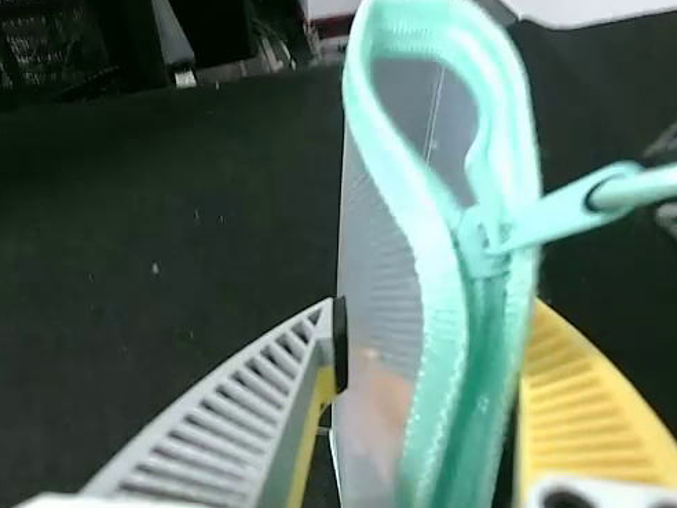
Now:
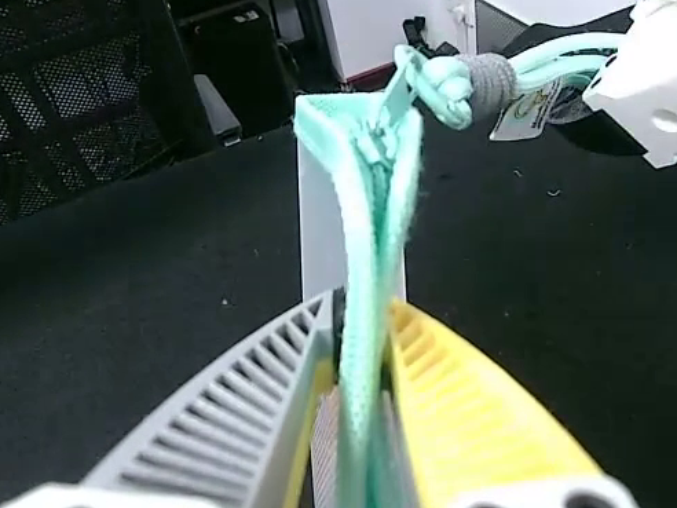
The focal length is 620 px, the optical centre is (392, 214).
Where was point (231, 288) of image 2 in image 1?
[164, 252]
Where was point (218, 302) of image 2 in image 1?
[147, 266]
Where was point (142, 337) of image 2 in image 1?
[56, 292]
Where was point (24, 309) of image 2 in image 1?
out of view
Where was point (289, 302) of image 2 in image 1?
[229, 279]
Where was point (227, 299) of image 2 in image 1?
[158, 264]
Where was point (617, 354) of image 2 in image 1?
hidden
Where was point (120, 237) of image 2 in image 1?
[44, 169]
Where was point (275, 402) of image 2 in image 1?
on the gripper
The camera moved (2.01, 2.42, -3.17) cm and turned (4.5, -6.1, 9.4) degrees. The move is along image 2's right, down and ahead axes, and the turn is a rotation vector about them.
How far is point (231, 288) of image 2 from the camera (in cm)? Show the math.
In image 1: (164, 252)
Lens distortion: small
With the camera's turn undone = (164, 252) rotated by (-4.5, 6.1, -9.4) degrees = (247, 330)
Parallax in y = 330 - 288 = 42 px
Pixels from centre = 330 - 214 = 116 px
Depth = (focal length * move down - pixels from centre * move ahead) / parallax = (620 * 2.42 - 116 * (-3.17)) / 42 = (1500.4 - (-367.72)) / 42 = 1868.12 / 42 = 44.5 cm
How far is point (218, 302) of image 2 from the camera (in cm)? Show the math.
In image 1: (147, 266)
Lens distortion: small
With the camera's turn undone = (147, 266) rotated by (-4.5, 6.1, -9.4) degrees = (233, 346)
Parallax in y = 346 - 302 = 44 px
Pixels from centre = 346 - 214 = 132 px
Depth = (focal length * move down - pixels from centre * move ahead) / parallax = (620 * 2.42 - 132 * (-3.17)) / 44 = (1500.4 - (-418.44)) / 44 = 1918.84 / 44 = 43.6 cm
